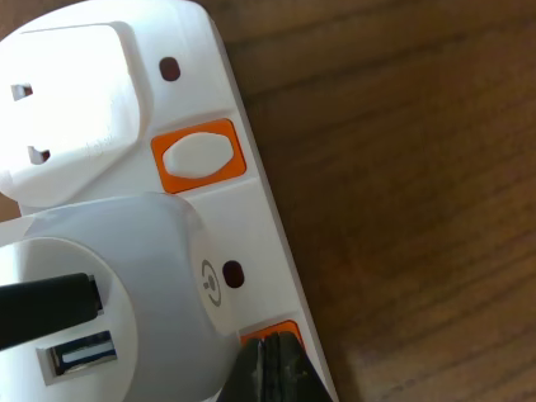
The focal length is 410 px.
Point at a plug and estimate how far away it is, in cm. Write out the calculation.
Position in the image: (51, 94)
Opposite edges: (35, 31), (77, 192)
Size in pixels = sqrt((77 - 35)**2 + (192 - 31)**2) = 166 px
Real size ~ 4.2 cm
Depth = focal length * real size / size in pixels = 410 * 4.2 / 166 = 10.4 cm
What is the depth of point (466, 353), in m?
0.113
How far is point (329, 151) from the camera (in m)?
0.120
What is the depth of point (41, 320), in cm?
6.0
